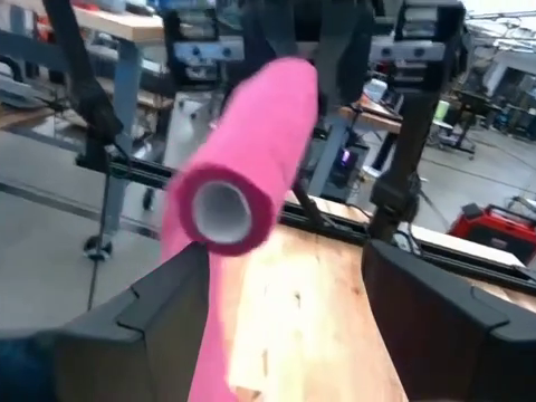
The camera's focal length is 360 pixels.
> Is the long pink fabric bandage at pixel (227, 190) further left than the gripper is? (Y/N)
Y.
